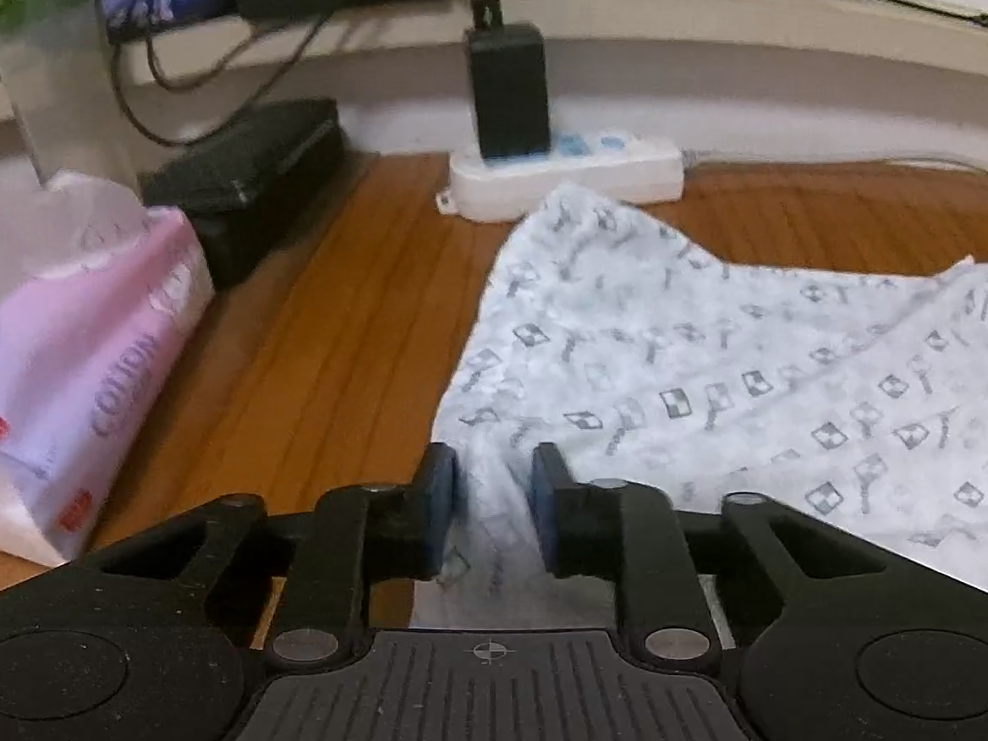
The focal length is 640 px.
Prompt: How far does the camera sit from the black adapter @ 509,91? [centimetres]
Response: The distance from the camera to the black adapter @ 509,91 is 30.7 centimetres.

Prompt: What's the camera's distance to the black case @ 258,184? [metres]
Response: The black case @ 258,184 is at a depth of 0.286 metres.

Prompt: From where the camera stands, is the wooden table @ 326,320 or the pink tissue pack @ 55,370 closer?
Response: In this photo, of the wooden table @ 326,320 and the pink tissue pack @ 55,370, the one closer to the camera is the pink tissue pack.

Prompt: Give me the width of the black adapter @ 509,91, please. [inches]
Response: To grasp the black adapter @ 509,91, the gripper must open about 1.5 inches.

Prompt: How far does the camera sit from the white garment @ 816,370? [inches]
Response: Along the camera's viewing axis, the white garment @ 816,370 is 7.2 inches out.

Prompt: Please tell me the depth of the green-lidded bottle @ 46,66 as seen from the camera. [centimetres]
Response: From the viewpoint of this photo, the green-lidded bottle @ 46,66 is 29.4 centimetres away.

